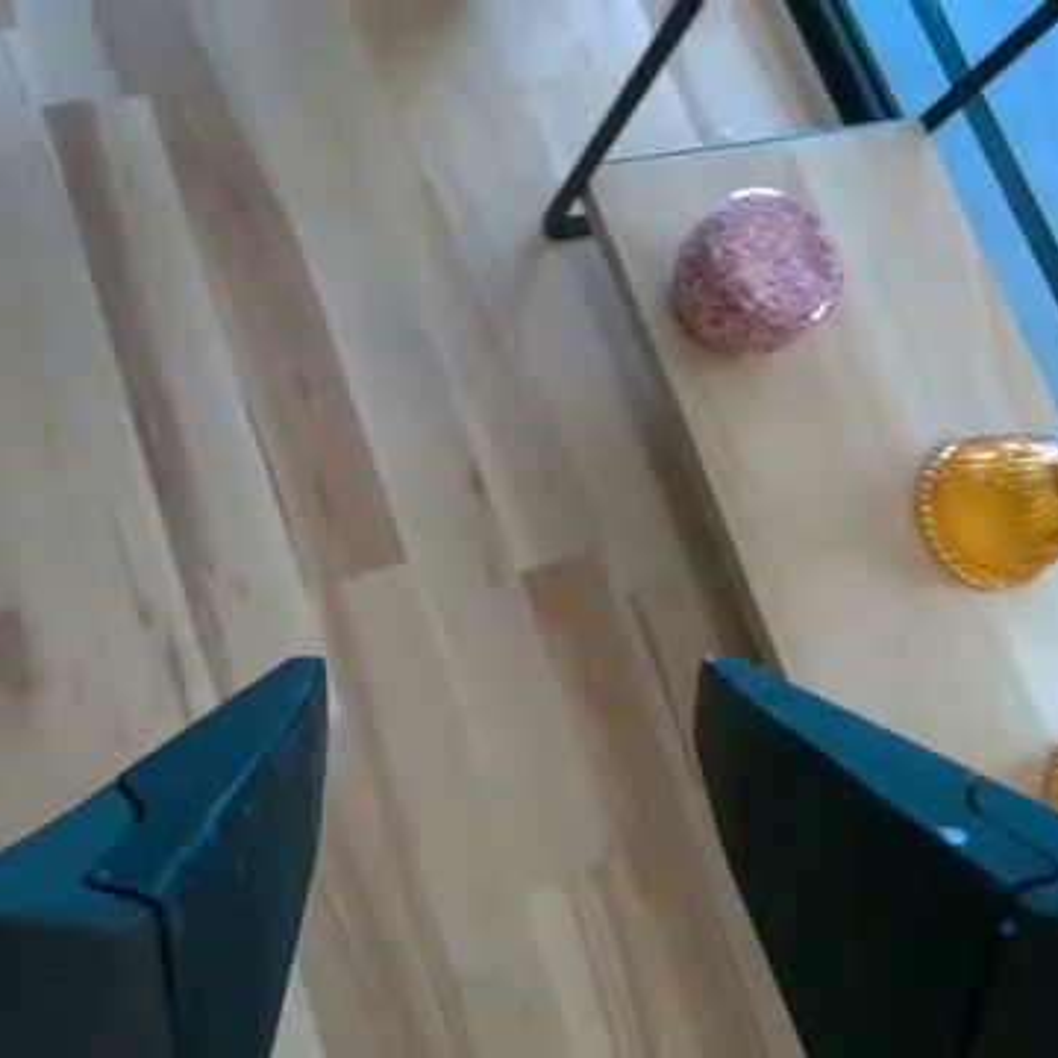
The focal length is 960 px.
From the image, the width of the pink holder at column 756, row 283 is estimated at 2.7 inches.
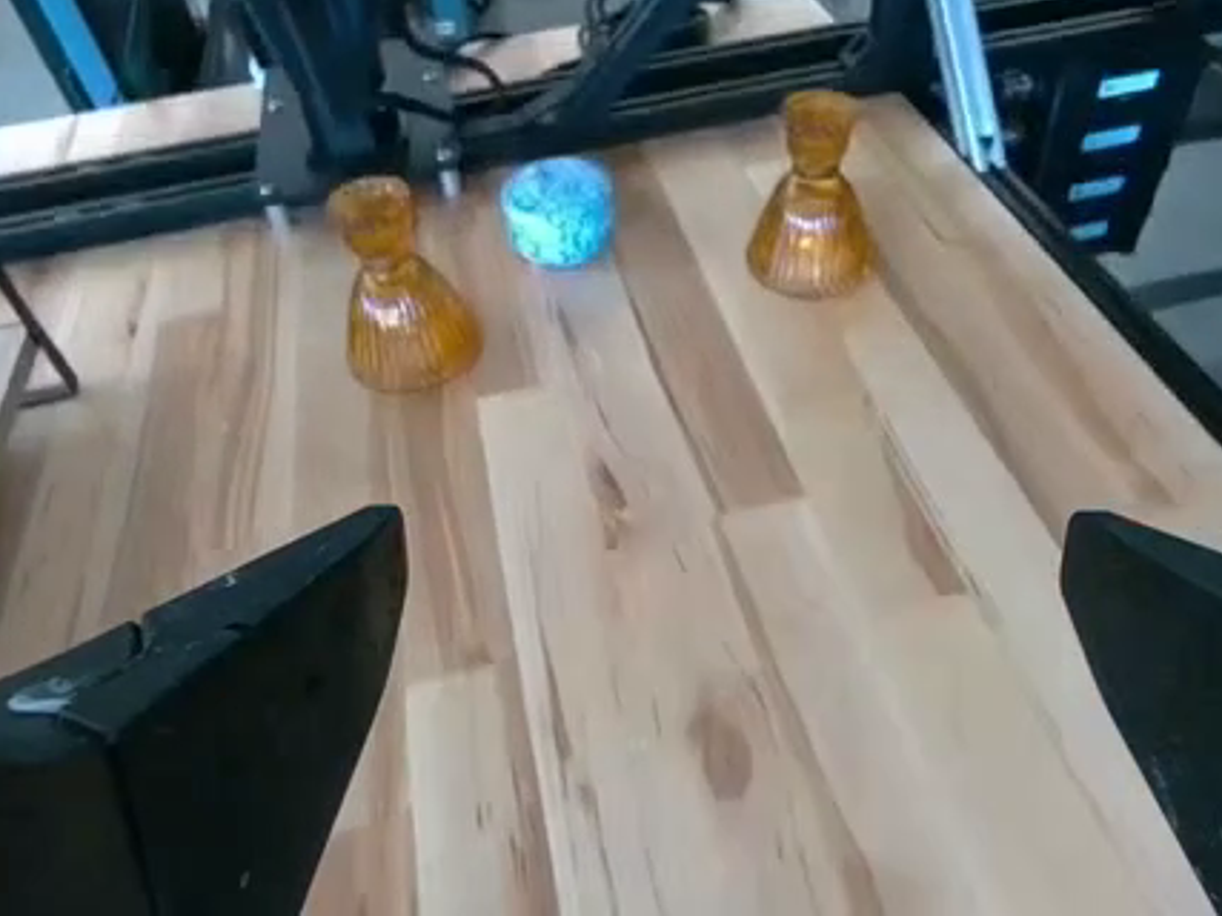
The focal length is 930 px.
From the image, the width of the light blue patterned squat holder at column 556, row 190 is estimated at 2.3 inches.
